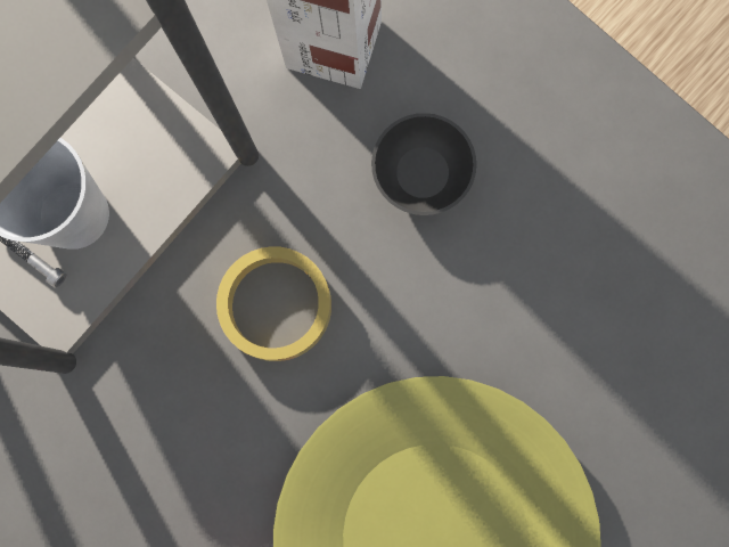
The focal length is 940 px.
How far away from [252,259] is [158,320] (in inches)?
3.91

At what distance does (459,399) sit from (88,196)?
1.106ft

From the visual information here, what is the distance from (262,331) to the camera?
31.66 inches

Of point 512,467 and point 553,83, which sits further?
point 553,83

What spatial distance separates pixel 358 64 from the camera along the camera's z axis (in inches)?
30.54

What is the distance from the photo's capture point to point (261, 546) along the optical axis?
0.777 m

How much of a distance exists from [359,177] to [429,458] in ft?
0.819

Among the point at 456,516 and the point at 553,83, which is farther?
the point at 553,83

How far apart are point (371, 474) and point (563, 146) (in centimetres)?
32.9

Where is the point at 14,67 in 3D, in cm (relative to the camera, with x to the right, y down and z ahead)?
(-19.2, -11.3, 51.8)

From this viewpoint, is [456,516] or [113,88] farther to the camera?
[113,88]

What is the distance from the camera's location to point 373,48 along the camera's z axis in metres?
0.838

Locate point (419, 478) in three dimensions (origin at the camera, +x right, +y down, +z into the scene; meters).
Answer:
(0.046, 0.170, 0.778)

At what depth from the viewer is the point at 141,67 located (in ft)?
2.707

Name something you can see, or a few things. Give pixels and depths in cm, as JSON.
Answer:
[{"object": "bowl", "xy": [424, 164], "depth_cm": 81.9}, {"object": "bolt", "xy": [35, 261], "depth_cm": 78.8}, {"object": "cup", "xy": [54, 204], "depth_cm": 80.4}]

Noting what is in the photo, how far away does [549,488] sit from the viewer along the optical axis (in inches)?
30.21

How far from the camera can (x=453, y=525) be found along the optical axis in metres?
0.772

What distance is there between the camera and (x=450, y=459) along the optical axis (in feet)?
2.559
